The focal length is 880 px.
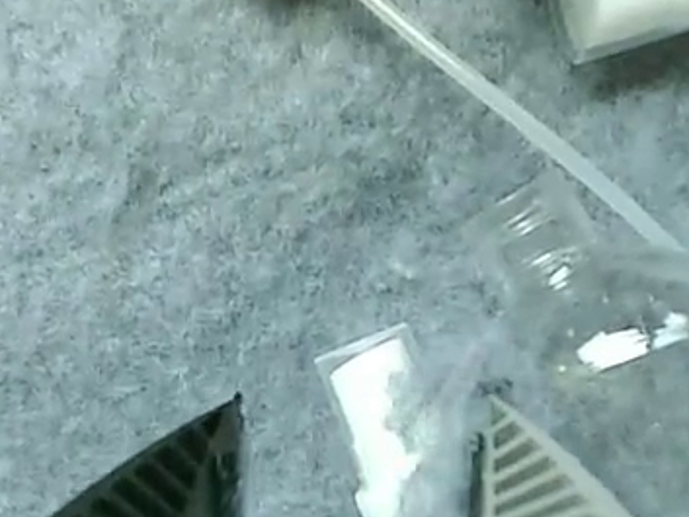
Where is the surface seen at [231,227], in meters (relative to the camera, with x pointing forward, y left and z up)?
(0.162, 0.021, 0.006)

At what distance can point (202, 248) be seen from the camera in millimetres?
162

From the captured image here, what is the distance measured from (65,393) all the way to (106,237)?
0.101ft

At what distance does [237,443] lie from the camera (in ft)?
0.42

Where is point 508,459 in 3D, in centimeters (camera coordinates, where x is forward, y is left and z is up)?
(12.0, -2.2, -2.7)

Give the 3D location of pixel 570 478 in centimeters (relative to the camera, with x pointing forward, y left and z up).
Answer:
(11.4, -2.9, -2.8)

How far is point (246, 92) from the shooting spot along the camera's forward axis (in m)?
0.16

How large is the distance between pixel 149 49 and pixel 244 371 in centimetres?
6.2

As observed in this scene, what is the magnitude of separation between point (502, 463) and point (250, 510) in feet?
0.20

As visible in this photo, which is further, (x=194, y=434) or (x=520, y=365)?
(x=520, y=365)

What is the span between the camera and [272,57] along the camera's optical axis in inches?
6.37

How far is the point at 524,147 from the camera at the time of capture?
160mm

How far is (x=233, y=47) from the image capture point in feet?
0.53

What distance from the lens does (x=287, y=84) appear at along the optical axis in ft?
0.53

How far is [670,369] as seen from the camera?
6.25 inches

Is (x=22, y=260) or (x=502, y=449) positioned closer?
(x=502, y=449)

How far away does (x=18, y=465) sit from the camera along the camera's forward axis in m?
0.16

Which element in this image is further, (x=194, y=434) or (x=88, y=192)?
(x=88, y=192)

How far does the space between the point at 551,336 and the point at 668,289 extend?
2.1 centimetres

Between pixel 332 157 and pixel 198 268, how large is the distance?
0.105ft

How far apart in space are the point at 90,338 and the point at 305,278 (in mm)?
42
